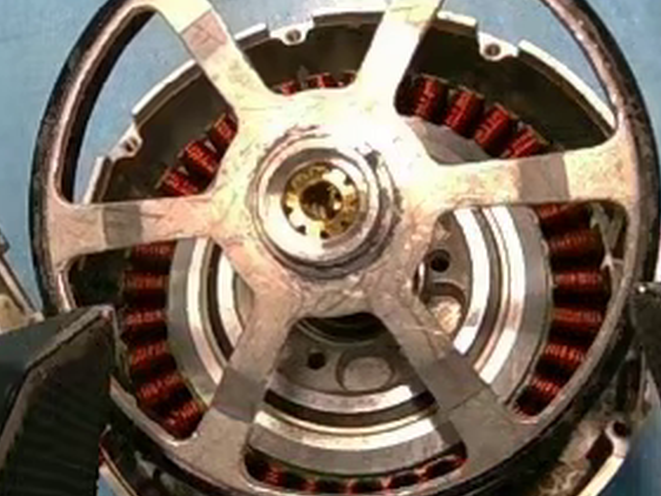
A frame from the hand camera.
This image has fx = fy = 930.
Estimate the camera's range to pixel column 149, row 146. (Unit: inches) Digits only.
6.1
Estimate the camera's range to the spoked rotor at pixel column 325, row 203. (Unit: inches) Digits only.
4.6
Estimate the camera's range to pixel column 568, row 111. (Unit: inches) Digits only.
5.5
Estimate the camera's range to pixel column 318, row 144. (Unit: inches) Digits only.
4.6
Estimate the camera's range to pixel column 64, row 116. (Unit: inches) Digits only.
4.9
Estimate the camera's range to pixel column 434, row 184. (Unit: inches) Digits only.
4.6
